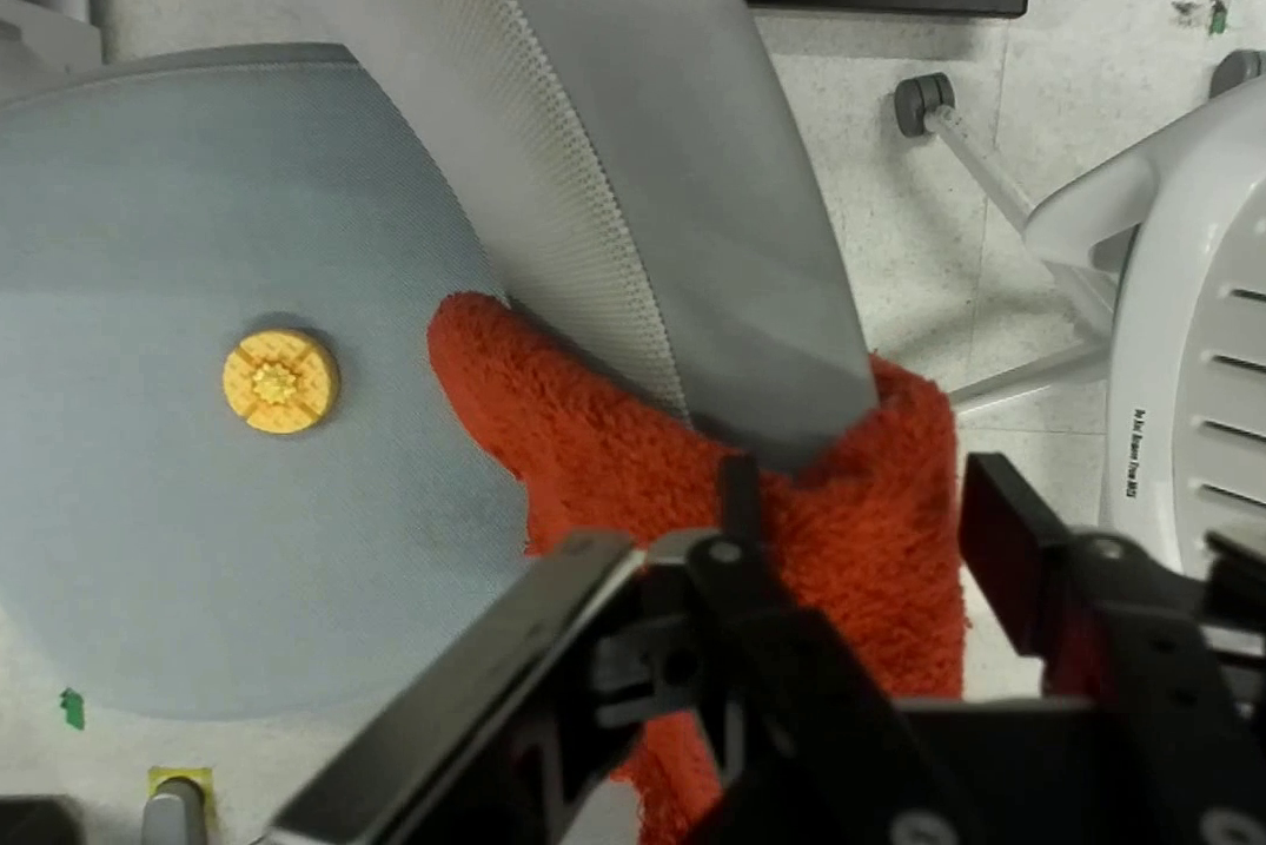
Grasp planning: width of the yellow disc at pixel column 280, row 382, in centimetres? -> A gripper closing on the yellow disc at pixel column 280, row 382 needs an opening of about 7.5 centimetres.
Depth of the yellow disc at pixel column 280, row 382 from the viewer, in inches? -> The camera is separated from the yellow disc at pixel column 280, row 382 by 23.3 inches.
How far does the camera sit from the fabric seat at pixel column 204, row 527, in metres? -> The fabric seat at pixel column 204, row 527 is at a depth of 0.627 metres.
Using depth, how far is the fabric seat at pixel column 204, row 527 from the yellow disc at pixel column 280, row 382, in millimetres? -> A straight line from the fabric seat at pixel column 204, row 527 to the yellow disc at pixel column 280, row 382 would be 131 millimetres long.
